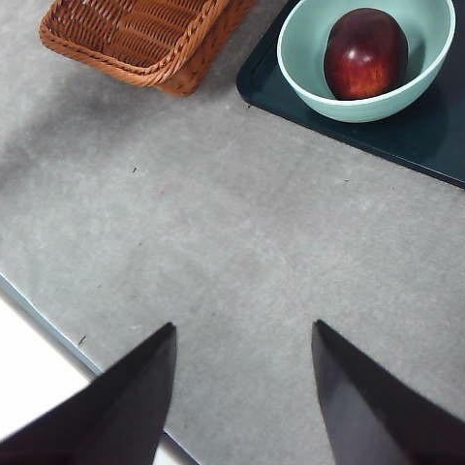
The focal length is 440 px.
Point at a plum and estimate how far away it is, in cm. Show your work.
Pixel: (365, 52)
Endpoints: (325, 54), (407, 54)
Apparent size = 407 - 325 = 82 px
True size ≈ 5.6 cm
Depth = focal length × true size / apparent size = 440 × 5.6 / 82 = 30.0 cm
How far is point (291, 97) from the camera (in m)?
0.375
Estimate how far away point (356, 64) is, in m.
0.300
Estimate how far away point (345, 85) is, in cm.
31.2
